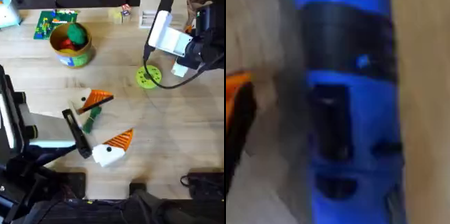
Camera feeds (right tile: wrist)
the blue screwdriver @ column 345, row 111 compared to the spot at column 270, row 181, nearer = blue screwdriver @ column 345, row 111
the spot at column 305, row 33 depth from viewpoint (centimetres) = 17.8
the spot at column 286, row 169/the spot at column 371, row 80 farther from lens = spot at column 286, row 169
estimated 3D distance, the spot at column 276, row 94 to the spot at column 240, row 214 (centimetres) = 5.6
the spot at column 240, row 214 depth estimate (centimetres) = 22.8
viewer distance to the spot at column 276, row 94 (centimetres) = 21.7
